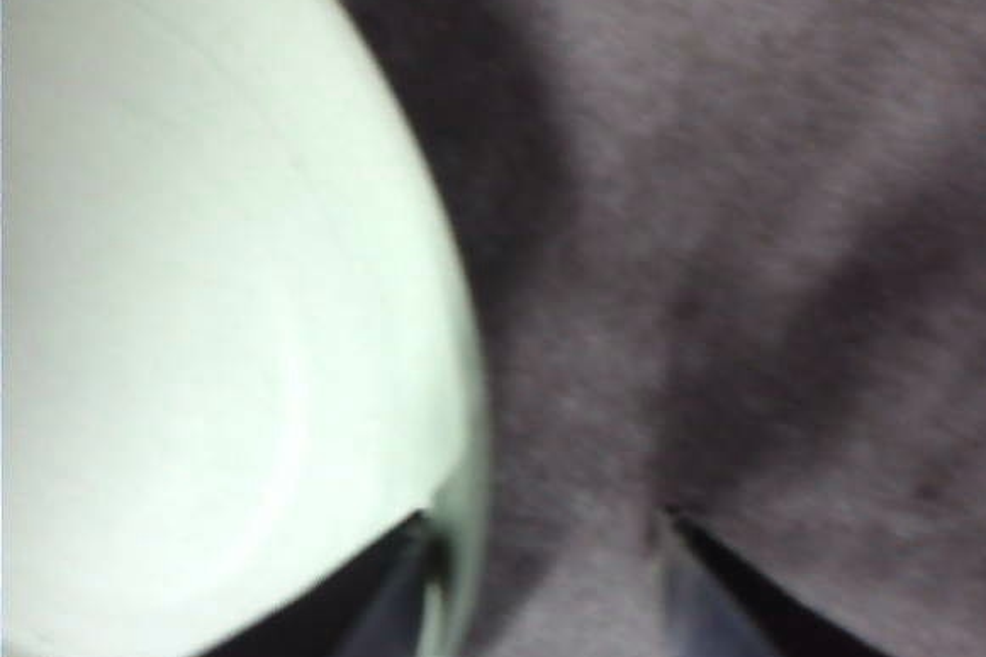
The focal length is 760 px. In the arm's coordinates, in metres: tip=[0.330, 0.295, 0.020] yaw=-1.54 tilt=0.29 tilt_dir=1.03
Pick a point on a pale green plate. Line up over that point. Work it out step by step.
Pale green plate: pixel (189, 316)
Going straight down, the gripper lands at: (565, 512)
Offset right in the image ≈ -0.073 m
Offset up in the image ≈ 0.033 m
Image right, in the arm's axes = (cos(yaw), sin(yaw)) = (cos(-1.54), sin(-1.54)) = (0.031, -1.000)
Image up, in the arm's axes = (-sin(yaw), cos(yaw)) = (1.000, 0.031)
Move = offset right · image right + offset up · image up = -0.073 · (0.031, -1.000) + 0.033 · (1.000, 0.031) = (0.031, 0.074) m
Goal = tip + move = (0.330, 0.295) + (0.031, 0.074) = (0.361, 0.369) m
Distance to move = √(0.031² + 0.074²) = 0.080 m
Lined up to begin with (within 0.02 m)? 0.080 ≥ 0.02, so no
